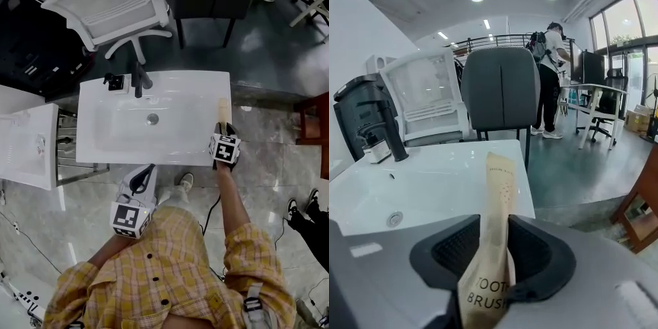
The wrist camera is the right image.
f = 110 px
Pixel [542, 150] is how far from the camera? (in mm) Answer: around 1274 mm
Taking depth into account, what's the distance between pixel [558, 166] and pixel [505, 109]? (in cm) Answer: around 77.4 cm
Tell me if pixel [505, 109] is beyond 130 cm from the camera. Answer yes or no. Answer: no
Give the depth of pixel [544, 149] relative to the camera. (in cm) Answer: around 128.8 cm
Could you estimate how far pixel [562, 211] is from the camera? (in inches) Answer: around 26.4 in
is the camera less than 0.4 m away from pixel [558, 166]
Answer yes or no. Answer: no
